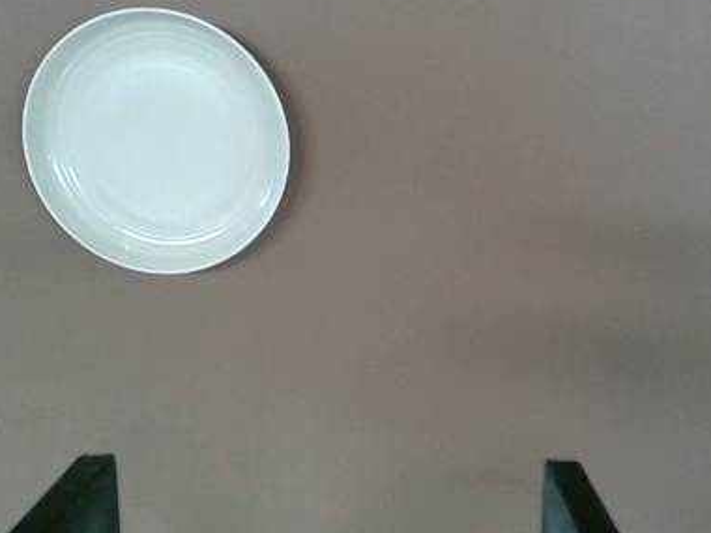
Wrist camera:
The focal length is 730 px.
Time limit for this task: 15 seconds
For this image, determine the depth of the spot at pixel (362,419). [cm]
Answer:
62.7 cm
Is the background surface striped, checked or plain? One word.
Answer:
Plain
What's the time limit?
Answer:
15 seconds
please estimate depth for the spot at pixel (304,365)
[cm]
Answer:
61.3 cm
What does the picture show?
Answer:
A round white plate sits on a plain brownish-grey surface, with two dark gripper tips at the bottom edge.
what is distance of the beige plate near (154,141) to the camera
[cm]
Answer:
55.3 cm
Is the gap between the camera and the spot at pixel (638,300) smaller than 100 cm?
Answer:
yep
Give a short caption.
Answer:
An empty white plate lies in front of a robot gripper.
